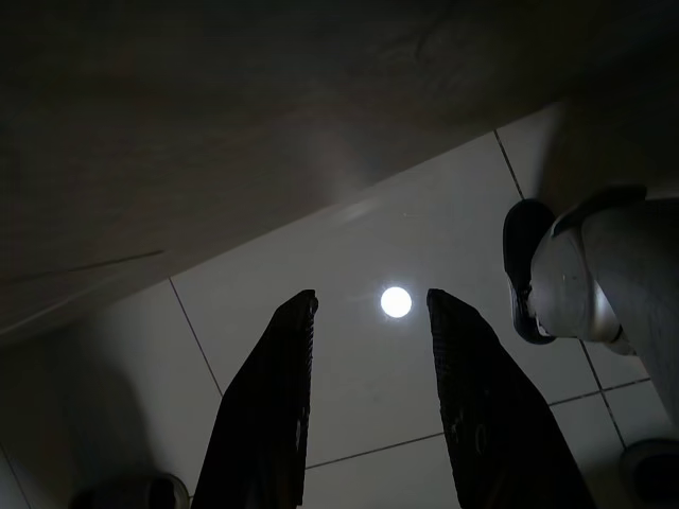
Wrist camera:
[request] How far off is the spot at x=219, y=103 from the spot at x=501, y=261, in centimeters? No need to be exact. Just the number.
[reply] 56
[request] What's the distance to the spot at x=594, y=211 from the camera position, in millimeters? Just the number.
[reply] 254
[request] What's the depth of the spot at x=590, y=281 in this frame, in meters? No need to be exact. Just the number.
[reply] 0.24
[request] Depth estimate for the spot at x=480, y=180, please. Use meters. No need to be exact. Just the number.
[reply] 0.60
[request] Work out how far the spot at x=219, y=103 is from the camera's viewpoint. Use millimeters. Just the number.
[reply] 124
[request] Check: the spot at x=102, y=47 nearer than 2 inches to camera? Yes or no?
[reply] No
